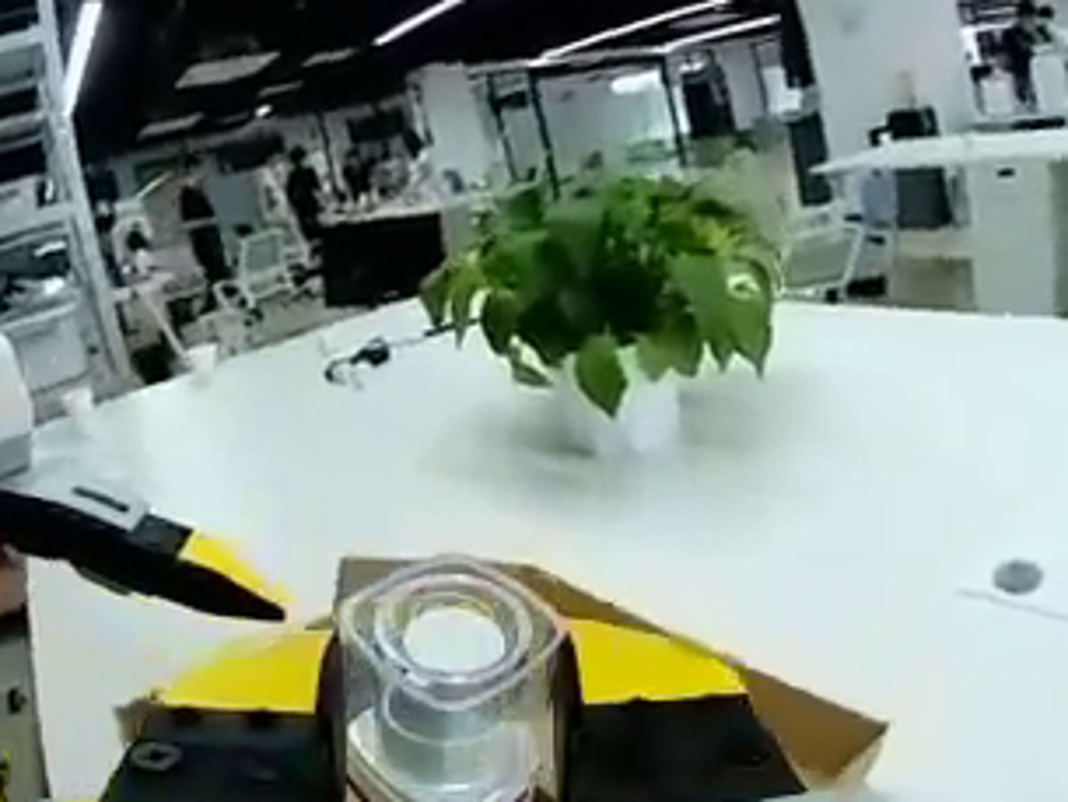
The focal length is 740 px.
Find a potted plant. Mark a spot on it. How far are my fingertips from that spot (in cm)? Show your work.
Where the fingertips would meet: at (511, 610), depth ~ 12.8 cm
Potted plant: at (611, 285), depth ~ 67.6 cm
Forward = object depth - fingertip depth = 67.6 - 12.8 = 54.8 cm
Right of the fingertips ~ 13.9 cm
Down from the fingertips ~ -7.8 cm
Straight-line distance = sqrt(forward**2 + right**2 + down**2) = sqrt(54.8**2 + 13.9**2 + (-7.8)**2) = 57.1 cm
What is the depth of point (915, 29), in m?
4.366
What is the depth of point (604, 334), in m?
0.657
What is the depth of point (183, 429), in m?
1.237
